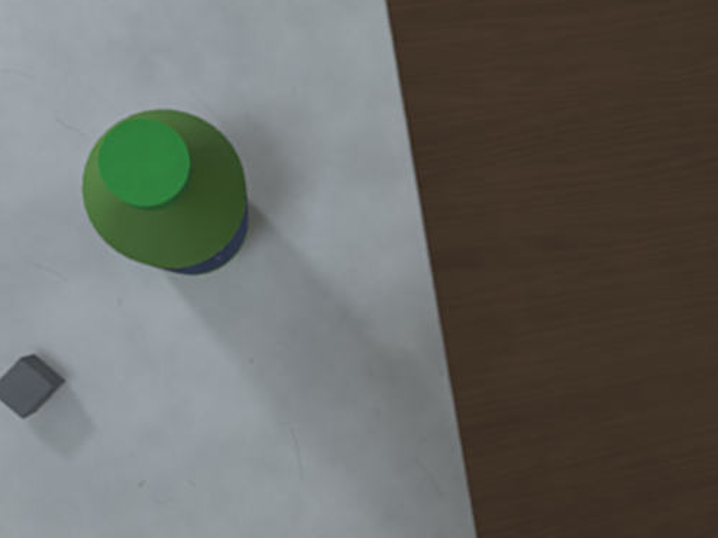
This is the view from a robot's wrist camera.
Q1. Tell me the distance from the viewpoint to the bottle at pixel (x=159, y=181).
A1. about 8.7 in

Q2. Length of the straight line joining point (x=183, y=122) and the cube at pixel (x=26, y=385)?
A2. about 7.4 in

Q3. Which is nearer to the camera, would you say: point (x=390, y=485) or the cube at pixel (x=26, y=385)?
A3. the cube at pixel (x=26, y=385)

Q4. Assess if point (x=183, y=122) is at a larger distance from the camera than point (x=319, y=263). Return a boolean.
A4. false

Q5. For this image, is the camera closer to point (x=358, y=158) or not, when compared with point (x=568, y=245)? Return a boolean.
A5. true

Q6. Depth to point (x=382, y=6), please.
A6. about 16.4 in

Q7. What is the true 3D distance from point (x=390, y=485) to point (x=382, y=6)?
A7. about 12.0 in

